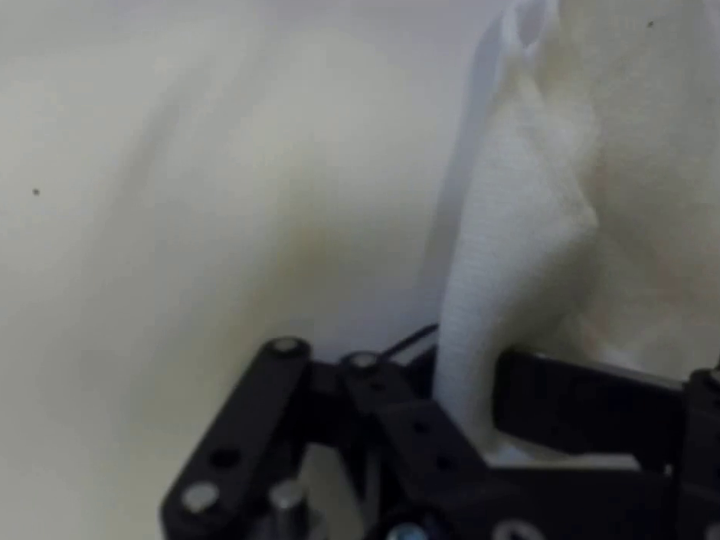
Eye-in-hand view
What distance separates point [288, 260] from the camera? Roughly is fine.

It's roughly 15 cm from the lens.

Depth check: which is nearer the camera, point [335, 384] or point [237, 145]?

Point [335, 384] is closer.

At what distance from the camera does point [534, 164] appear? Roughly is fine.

Estimated at 14 cm.

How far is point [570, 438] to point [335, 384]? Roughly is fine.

Around 6 cm, point to point.

